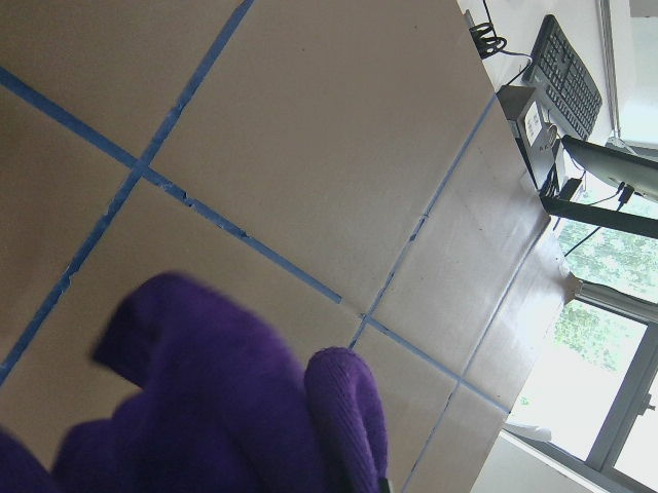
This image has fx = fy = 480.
Is the surface at (421, 264) in excess of 100 cm from the lens? (Y/N)
N
Is the surface at (200, 280) in excess of 120 cm from the lens? (Y/N)
N
Is the surface at (376, 26) in excess of 67 cm from the lens? (Y/N)
N
Is the surface at (151, 247) in excess of 30 cm from the lens? (Y/N)
Y
Is the surface at (8, 400) in excess of 19 cm from the lens? (Y/N)
Y
Is the surface at (393, 324) in excess of 140 cm from the lens? (Y/N)
N
Please tell me the depth of the surface at (37, 173) as seen from the camera. Measure in centimeters. Round it.
34
